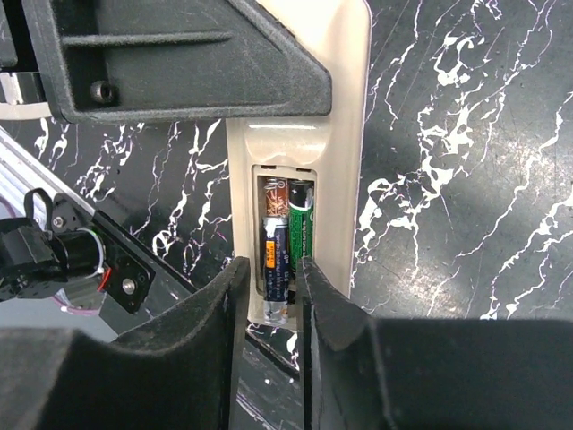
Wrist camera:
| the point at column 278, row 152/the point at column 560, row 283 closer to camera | the point at column 278, row 152 |
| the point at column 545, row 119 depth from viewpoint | 11.7 in |
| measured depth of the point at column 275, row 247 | 5.8 in |
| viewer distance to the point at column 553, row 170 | 11.7 in |
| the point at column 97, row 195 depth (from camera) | 20.2 in |
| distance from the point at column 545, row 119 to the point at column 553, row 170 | 1.6 in |
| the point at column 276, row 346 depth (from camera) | 16.3 in |
